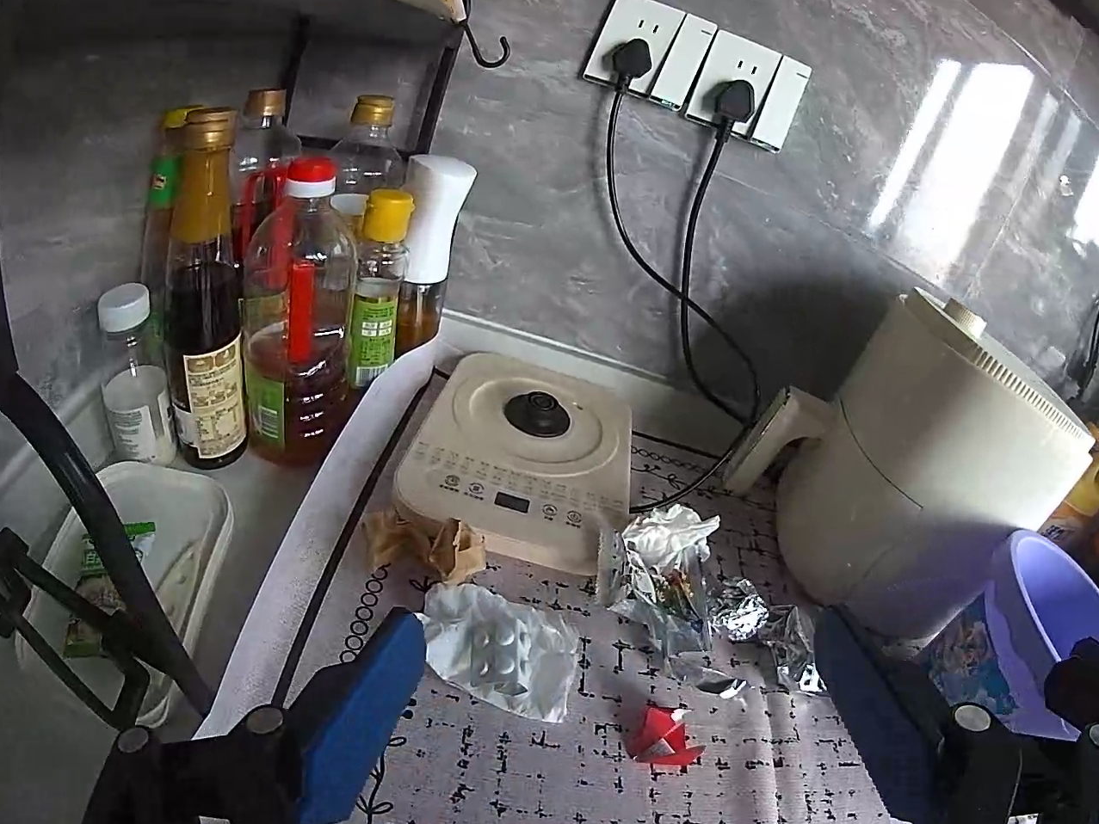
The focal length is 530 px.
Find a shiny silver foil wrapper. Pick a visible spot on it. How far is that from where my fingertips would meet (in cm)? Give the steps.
Where the fingertips would meet: pixel (614, 606), depth ≈ 13.1 cm
Shiny silver foil wrapper: pixel (738, 613), depth ≈ 34.8 cm
Ahead = object depth − fingertip depth = 34.8 − 13.1 = 21.7 cm
Right of the fingertips ≈ 8.5 cm
Down from the fingertips ≈ 6.5 cm
Distance = √(ahead² + right² + down²) = √(21.7² + 8.5² + 6.5²) = 24.2 cm
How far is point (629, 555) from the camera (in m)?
0.355
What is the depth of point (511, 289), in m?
0.477
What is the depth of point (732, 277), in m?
0.464
